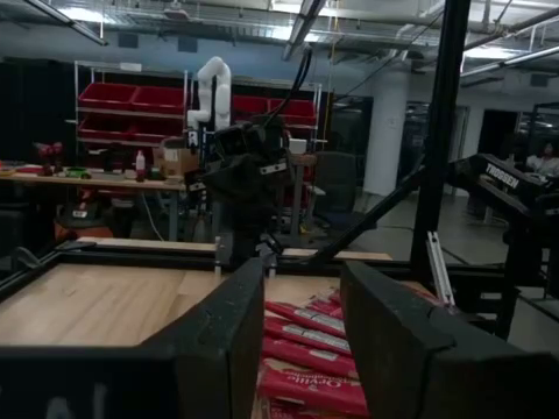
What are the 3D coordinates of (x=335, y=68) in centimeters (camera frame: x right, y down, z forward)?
(69.3, -174.0, 466.1)

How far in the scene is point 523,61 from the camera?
430.4cm

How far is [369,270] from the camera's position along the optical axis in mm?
97

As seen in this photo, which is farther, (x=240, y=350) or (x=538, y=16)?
(x=538, y=16)

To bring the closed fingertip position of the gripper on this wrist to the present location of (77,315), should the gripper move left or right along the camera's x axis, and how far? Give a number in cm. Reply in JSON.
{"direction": "left", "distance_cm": 29.1}

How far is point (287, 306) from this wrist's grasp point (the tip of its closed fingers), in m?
0.447

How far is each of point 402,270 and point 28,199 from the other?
109.11 inches

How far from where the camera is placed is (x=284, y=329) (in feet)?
1.553

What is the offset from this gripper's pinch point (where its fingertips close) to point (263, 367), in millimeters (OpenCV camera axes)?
(-25, 149, 292)

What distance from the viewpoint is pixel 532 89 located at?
15.057 feet

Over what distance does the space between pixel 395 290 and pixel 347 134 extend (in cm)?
480.3

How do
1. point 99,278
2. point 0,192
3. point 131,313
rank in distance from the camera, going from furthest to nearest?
point 0,192 → point 99,278 → point 131,313

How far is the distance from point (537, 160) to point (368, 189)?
1793mm

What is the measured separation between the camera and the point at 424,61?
15.223 ft

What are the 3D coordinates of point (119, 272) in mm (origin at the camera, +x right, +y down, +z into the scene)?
(-292, 116, 682)

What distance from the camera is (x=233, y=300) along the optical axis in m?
0.077

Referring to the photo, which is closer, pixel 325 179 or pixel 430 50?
pixel 325 179

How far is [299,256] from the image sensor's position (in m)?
0.781

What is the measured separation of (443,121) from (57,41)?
16.339ft

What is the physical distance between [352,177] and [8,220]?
104.42 inches

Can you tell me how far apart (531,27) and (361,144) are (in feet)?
6.751

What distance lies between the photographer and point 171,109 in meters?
3.454

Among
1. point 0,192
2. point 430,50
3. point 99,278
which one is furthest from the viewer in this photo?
point 430,50

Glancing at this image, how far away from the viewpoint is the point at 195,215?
10.837 ft

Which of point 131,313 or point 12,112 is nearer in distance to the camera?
point 131,313

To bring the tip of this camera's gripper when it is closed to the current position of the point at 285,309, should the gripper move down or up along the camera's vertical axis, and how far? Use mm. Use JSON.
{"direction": "down", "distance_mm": 121}

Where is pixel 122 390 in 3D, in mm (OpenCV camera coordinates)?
(-15, 17, 35)
